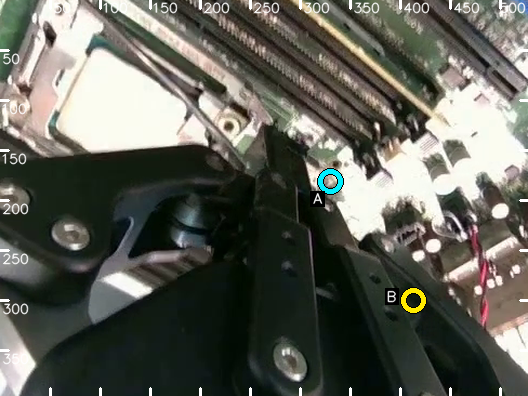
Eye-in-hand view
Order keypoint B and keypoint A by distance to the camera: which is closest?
Keypoint B
